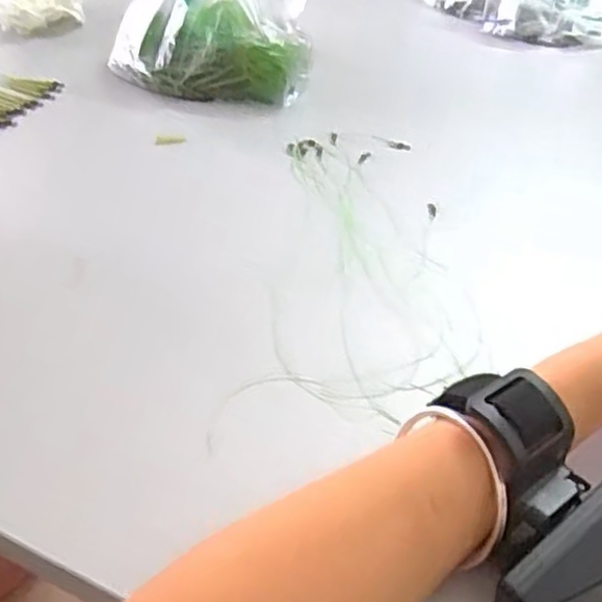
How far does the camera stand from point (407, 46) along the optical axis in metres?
0.687

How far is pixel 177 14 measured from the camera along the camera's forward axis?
1.859 feet

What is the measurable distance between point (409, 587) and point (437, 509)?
27 millimetres

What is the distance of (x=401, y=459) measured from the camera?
250 millimetres

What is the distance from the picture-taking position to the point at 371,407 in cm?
34.8

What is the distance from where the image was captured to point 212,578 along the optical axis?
214 mm

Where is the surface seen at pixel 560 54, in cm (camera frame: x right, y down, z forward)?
(24.6, -23.3, 67.7)

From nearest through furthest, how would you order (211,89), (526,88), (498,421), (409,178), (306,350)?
(498,421) < (306,350) < (409,178) < (211,89) < (526,88)

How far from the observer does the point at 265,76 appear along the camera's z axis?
0.569 m

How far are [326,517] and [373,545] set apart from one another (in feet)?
0.062

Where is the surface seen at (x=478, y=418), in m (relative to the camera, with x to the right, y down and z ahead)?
(0.066, 0.043, 0.265)

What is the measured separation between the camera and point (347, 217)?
0.460m

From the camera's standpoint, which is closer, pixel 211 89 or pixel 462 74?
pixel 211 89

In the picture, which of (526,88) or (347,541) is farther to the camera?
(526,88)

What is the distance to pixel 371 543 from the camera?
0.773ft

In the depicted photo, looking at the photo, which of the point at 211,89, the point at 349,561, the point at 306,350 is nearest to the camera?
the point at 349,561

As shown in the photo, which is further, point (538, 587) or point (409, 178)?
point (409, 178)

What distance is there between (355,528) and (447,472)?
42 mm

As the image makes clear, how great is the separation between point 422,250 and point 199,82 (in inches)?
9.96

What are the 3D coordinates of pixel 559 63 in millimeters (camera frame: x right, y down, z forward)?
(242, -221, 671)

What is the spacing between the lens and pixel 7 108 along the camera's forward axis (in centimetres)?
56.3

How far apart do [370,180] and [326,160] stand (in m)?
0.039

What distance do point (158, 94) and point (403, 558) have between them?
17.92 inches
